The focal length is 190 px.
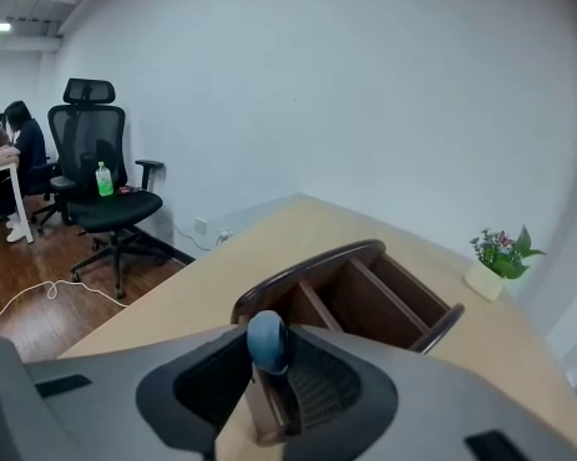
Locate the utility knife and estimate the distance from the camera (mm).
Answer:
[267, 345], 94 mm

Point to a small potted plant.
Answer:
(497, 261)

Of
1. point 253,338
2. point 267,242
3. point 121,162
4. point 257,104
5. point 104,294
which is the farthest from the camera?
point 121,162

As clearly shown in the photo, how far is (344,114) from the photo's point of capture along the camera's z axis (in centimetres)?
67.6

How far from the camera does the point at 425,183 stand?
678 mm

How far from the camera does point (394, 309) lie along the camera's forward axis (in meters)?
0.120

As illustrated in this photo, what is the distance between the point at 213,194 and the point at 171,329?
931 mm

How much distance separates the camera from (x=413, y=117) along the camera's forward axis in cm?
60.5

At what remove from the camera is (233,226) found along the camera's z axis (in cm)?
102.4

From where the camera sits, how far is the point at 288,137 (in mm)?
772

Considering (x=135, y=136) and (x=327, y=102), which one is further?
(x=135, y=136)

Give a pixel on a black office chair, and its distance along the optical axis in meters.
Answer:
(100,199), 0.815 meters

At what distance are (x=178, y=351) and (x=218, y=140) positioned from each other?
39.14 inches

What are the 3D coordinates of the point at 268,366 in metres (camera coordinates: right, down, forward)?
(-0.010, 0.077, 0.092)

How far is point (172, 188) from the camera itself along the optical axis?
3.485ft

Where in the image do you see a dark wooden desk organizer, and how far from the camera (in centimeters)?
(363, 285), 14.6 centimeters

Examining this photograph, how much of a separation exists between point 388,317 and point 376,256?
0.066 m

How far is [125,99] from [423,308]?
182.2 cm

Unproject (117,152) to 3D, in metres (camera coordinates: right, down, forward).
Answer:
(-1.114, -0.522, 0.906)

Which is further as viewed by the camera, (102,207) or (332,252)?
(102,207)

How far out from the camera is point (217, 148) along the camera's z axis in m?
0.881
